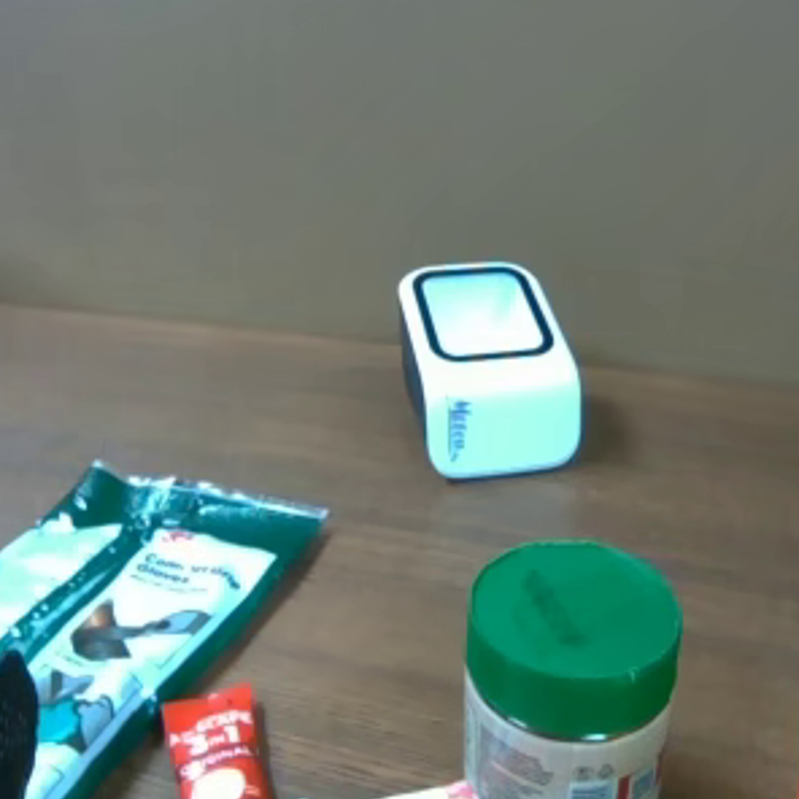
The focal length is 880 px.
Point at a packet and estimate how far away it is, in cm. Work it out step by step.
Location: (211, 746)
Endpoints: (175, 770), (257, 754)
Span in pixels = √((257 - 175)² + (770 - 754)²) = 84 px
Real span ≈ 2.8 cm
Depth = focal length · real span / span in pixels = 880 · 2.8 / 84 = 29.3 cm
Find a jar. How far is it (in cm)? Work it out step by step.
Location: (570, 616)
Endpoints: (465, 693), (669, 711)
Span in pixels = √((669 - 465)² + (711 - 693)²) = 205 px
Real span ≈ 6.1 cm
Depth = focal length · real span / span in pixels = 880 · 6.1 / 205 = 26.2 cm
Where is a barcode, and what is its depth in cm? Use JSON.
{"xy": [589, 792], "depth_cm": 26.1}
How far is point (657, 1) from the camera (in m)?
0.526
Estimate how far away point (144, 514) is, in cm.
43.7
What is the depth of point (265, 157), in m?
0.634
